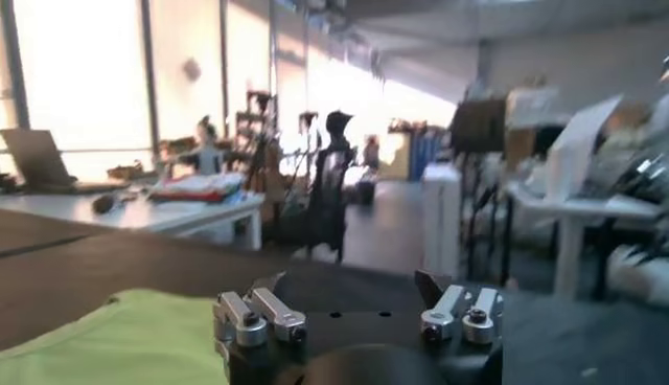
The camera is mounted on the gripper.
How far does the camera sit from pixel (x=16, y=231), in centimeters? 71.7 centimeters
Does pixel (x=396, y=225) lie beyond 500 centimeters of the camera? nope
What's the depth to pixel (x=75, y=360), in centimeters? 30.6 centimeters
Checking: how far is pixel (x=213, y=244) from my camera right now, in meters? 0.551 meters
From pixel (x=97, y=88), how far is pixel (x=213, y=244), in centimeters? 243.2 centimeters
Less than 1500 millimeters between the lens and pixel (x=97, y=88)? nope
